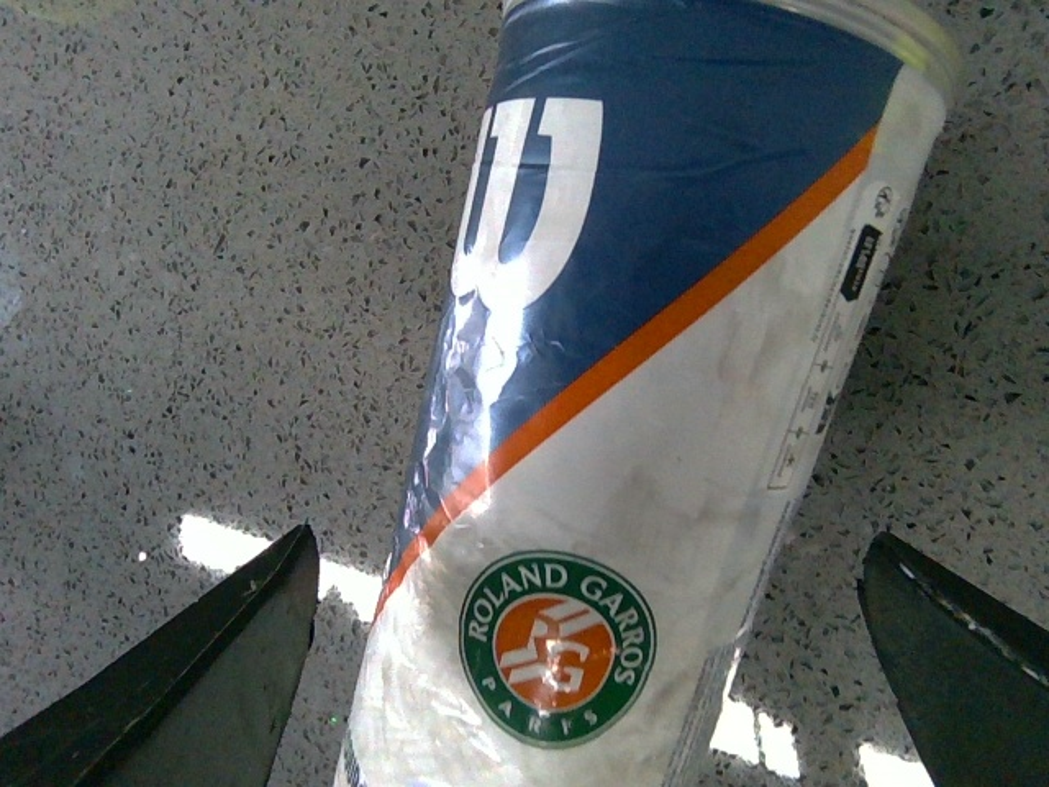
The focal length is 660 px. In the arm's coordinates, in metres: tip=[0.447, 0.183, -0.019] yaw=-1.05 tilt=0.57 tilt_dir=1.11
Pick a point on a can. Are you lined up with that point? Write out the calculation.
Can: pixel (697, 171)
Spot straight below the gripper: (576, 547)
Offset right in the picture ≈ 0.018 m
Offset up in the picture ≈ 0.051 m
Picture right, in the arm's axes = (cos(yaw), sin(yaw)) = (cos(-1.05), sin(-1.05)) = (0.498, -0.867)
Picture up, in the arm's axes = (-sin(yaw), cos(yaw)) = (0.867, 0.498)
Move = offset right × picture right + offset up × picture up = 0.018 × (0.498, -0.867) + 0.051 × (0.867, 0.498) = (0.053, 0.010) m
New position = tip + move = (0.447, 0.183) + (0.053, 0.010) = (0.500, 0.193) m
Distance to move = √(0.053² + 0.010²) = 0.054 m
Lined up (within 0.02 m)? 0.054 ≥ 0.02, so no
